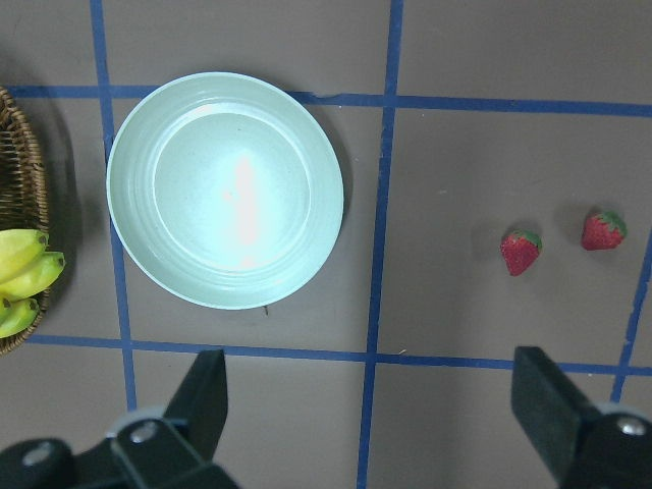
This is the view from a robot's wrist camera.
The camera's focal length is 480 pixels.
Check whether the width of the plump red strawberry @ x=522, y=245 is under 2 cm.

no

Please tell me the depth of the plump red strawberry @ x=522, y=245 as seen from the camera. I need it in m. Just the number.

0.395

